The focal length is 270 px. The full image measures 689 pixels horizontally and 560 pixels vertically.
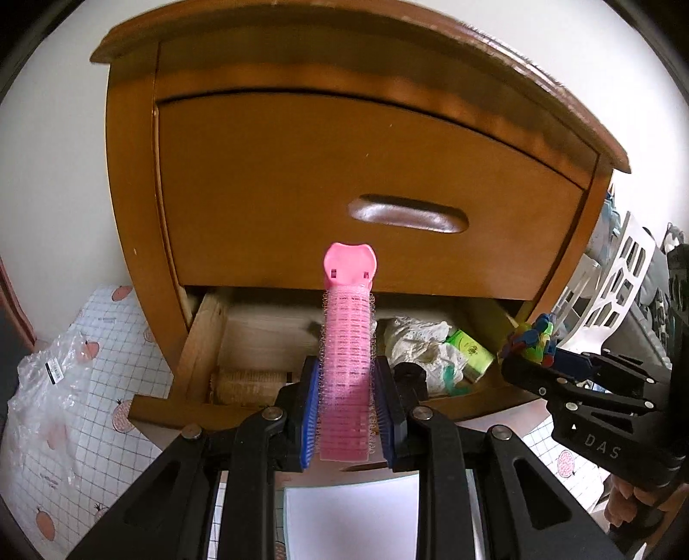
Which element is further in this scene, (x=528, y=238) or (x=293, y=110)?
(x=528, y=238)

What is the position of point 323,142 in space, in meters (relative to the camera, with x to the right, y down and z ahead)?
(-0.013, -0.097, 0.146)

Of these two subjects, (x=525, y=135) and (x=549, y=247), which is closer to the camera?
(x=525, y=135)

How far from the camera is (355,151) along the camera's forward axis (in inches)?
5.95

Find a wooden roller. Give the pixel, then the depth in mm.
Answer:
(248, 384), 216 mm

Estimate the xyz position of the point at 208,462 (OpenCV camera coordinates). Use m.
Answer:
(-0.042, 0.052, 0.063)

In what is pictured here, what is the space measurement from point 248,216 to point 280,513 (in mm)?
363

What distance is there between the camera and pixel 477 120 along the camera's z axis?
0.451ft

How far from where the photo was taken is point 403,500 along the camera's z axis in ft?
0.98

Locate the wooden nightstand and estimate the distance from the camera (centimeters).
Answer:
[142, 241], 16.0 centimeters

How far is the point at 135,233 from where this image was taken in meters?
0.15

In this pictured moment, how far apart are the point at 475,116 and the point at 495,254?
4.99 inches

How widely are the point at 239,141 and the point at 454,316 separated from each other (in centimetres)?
36.0

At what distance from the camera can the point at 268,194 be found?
16.3 centimetres

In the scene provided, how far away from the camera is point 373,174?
0.534 feet

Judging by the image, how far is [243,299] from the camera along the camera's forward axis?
0.34 m

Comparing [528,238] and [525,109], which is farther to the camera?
[528,238]

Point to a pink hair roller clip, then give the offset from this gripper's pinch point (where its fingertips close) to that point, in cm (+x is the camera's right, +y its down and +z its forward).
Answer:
[347,345], offset (0.2, -1.3, -1.4)

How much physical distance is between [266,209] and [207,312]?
12.3cm

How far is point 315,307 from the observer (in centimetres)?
34.4
